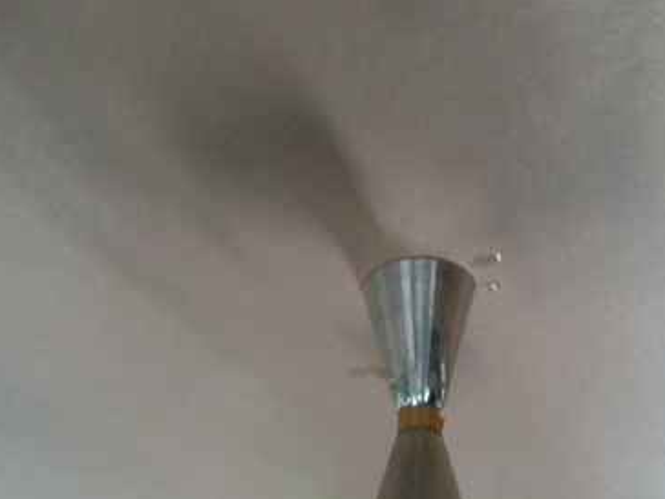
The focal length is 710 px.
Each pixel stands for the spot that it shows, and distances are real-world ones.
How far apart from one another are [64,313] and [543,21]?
8.19 inches

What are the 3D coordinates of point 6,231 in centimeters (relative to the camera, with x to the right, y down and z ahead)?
(-10.4, -0.5, 24.0)

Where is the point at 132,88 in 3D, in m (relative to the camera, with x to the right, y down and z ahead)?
(-0.049, -0.040, 0.186)

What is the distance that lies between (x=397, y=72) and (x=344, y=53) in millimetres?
14

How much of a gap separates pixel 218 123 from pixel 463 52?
6.7 cm

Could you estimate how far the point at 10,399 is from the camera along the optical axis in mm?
351

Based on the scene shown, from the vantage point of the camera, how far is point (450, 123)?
188 mm

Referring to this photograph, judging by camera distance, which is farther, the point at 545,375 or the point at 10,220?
the point at 545,375

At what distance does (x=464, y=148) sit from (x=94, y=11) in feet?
0.318

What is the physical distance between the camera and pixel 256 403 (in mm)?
343

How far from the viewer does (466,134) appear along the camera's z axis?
19.0cm

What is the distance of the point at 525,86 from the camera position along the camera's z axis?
176mm

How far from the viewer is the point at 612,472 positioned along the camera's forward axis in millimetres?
407

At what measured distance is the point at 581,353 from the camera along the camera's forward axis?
286 mm

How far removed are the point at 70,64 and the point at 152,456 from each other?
284 mm

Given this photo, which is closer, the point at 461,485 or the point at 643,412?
the point at 643,412

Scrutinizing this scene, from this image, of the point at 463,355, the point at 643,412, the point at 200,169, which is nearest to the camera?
the point at 200,169

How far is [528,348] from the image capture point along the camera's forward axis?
0.285m

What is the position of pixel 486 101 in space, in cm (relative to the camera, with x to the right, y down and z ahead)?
(4.0, -3.8, 18.1)

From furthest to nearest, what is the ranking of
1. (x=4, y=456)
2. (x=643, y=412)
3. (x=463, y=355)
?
1. (x=4, y=456)
2. (x=643, y=412)
3. (x=463, y=355)

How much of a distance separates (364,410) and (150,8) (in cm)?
22.9

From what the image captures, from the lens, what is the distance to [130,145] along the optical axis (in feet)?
0.665
